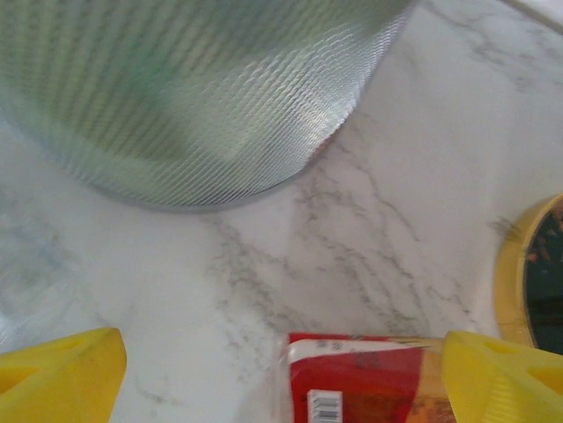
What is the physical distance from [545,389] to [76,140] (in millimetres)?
144

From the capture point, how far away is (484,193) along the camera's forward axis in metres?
0.215

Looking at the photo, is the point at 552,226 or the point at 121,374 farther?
the point at 552,226

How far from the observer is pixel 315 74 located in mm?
110

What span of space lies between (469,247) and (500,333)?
5.0cm

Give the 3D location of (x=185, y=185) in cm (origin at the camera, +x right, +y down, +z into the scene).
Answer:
(-4.3, -1.3, 15.6)

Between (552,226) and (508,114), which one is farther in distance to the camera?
(508,114)

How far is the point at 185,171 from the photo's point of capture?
0.142 m

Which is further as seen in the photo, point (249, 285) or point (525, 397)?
point (249, 285)

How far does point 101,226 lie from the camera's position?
0.192 m

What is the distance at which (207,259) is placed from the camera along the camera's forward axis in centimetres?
19.1

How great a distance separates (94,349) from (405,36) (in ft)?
0.877

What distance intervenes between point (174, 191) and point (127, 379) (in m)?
0.097

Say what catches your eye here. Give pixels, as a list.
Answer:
- red-labelled bottle [356, 375]

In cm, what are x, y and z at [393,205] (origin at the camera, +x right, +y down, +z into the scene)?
(6.8, -0.5, 20.9)

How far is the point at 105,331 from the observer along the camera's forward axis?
8.6cm

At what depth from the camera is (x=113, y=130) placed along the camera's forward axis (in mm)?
110

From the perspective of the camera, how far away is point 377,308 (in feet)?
0.624
